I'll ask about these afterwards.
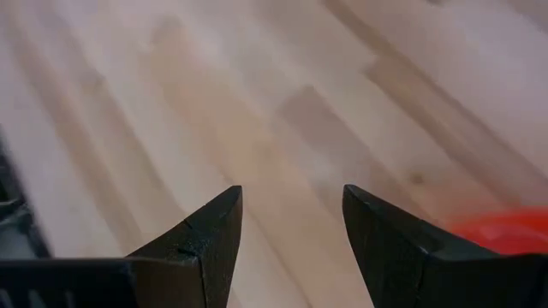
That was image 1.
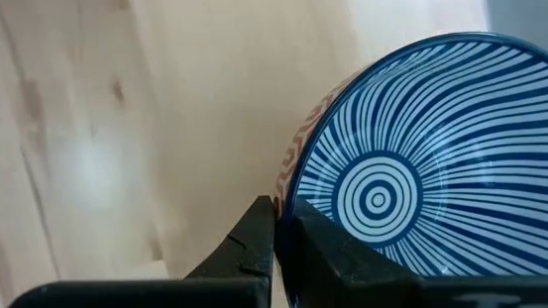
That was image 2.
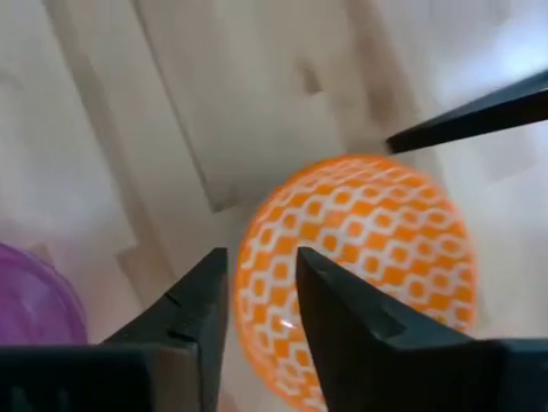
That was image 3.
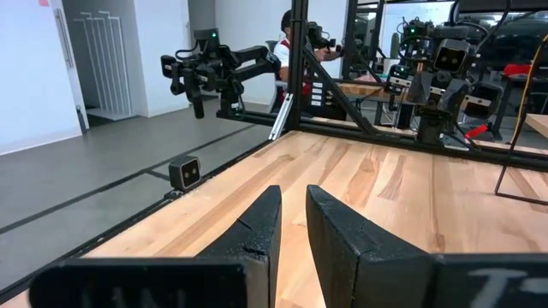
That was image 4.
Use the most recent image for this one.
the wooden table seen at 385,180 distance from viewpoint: 53.5 cm
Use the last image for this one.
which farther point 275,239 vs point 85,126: Point 85,126
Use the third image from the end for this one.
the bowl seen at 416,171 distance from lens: 15.2 cm
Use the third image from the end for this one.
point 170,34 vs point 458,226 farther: Point 170,34
